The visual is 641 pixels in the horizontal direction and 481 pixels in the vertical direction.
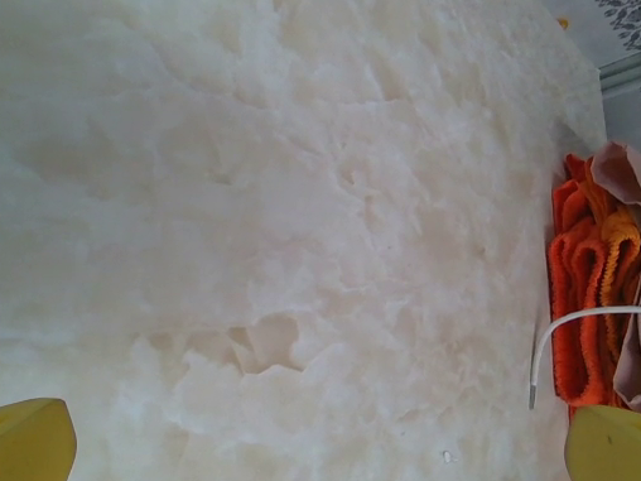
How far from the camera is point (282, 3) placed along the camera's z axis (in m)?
0.271

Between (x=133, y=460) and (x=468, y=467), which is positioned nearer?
(x=133, y=460)

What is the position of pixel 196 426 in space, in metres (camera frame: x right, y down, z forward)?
(-0.049, 0.073, 0.194)

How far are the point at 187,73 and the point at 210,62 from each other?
0.015m

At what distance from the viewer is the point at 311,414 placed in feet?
0.775

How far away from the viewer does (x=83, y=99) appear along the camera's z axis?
0.606 ft

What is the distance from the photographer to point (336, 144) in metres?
0.283

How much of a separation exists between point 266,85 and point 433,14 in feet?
0.680

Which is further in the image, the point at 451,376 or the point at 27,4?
the point at 451,376

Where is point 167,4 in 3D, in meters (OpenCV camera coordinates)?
(-0.068, -0.104, 0.218)

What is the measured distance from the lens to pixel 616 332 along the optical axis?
41.4 cm

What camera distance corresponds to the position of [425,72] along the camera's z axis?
36.9cm

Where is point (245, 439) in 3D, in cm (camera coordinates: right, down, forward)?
(-3.2, 8.5, 20.9)

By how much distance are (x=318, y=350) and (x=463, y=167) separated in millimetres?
210

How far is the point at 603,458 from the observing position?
0.084 m

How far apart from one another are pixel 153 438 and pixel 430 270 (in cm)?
20.8

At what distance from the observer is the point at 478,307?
14.42 inches

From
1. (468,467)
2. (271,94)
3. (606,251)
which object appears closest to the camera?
(271,94)

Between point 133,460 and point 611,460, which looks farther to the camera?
point 133,460

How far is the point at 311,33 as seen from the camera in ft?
0.930

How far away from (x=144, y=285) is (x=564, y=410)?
40.8 centimetres

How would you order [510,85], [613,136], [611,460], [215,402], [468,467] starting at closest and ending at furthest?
[611,460] < [215,402] < [468,467] < [510,85] < [613,136]

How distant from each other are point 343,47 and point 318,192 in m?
0.100
